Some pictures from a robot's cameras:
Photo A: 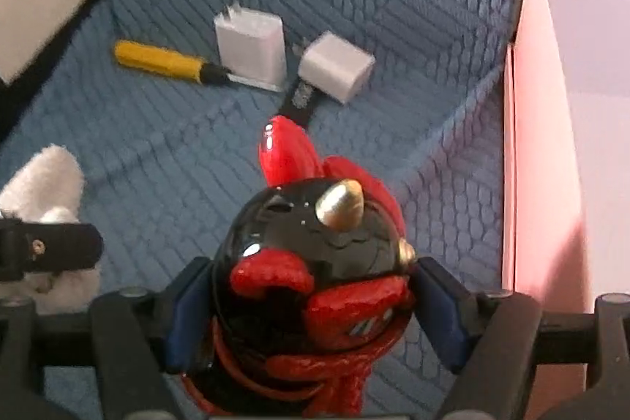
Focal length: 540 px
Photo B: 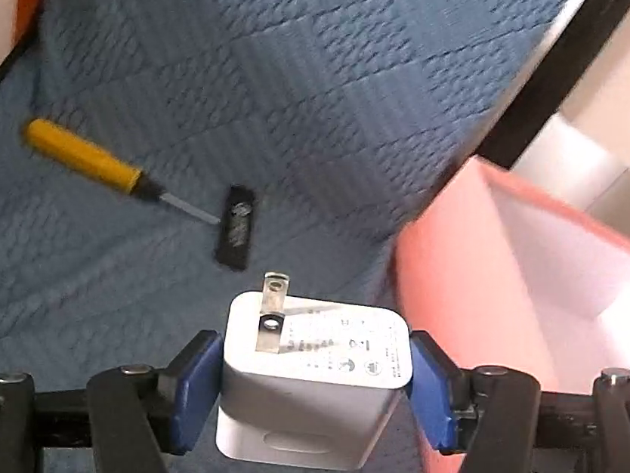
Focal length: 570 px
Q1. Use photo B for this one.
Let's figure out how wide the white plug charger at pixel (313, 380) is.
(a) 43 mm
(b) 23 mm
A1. a

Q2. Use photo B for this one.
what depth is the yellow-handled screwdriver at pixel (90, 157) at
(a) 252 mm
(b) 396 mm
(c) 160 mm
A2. b

